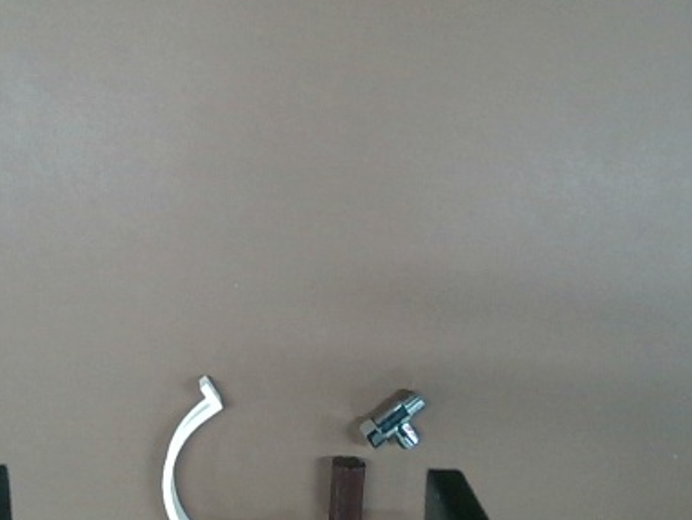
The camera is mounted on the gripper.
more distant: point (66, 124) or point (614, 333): point (614, 333)
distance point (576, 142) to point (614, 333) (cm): 17
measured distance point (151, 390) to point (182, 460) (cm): 7
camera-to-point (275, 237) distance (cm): 60
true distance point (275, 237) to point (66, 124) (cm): 20
